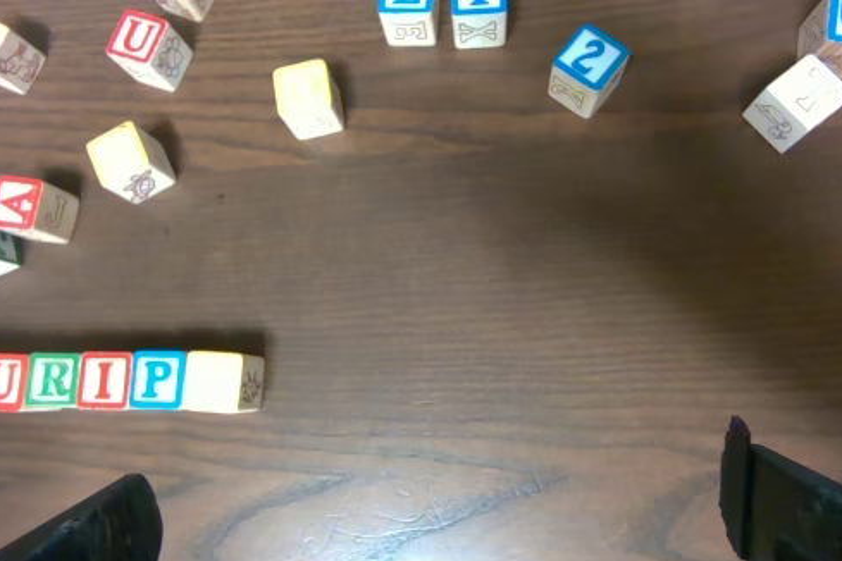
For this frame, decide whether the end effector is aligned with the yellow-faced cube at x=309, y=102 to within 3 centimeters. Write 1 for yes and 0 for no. 0
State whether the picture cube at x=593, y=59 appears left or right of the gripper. right
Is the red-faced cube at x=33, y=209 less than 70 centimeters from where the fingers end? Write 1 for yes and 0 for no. 1
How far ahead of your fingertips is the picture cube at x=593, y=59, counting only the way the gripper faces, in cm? 24.6
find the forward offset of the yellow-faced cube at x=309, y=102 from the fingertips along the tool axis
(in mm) 249
